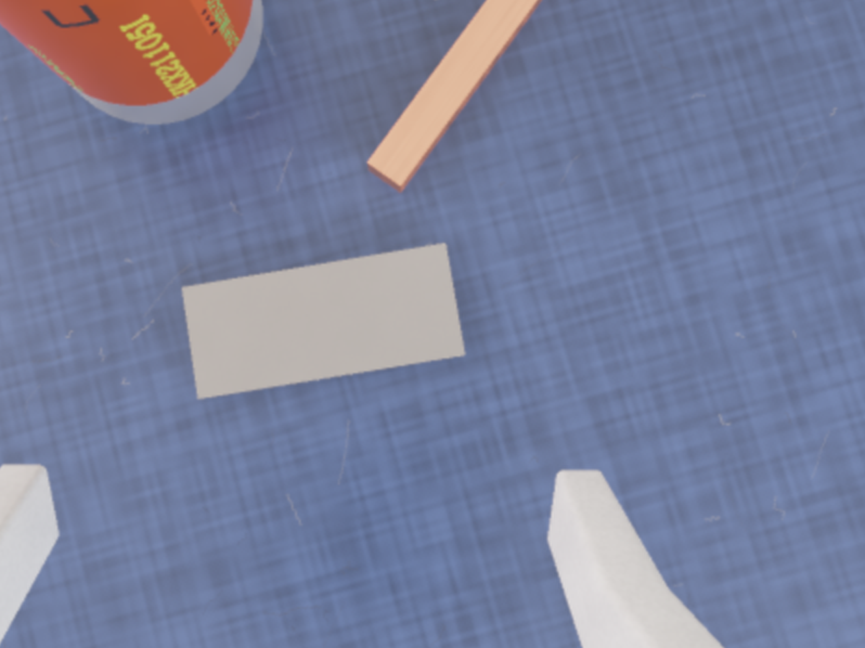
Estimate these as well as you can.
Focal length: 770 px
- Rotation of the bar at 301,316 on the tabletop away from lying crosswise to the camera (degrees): 10 deg
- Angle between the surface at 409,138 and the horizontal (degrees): 0 deg
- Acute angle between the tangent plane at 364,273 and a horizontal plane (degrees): 0 deg
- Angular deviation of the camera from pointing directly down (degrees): 5 deg
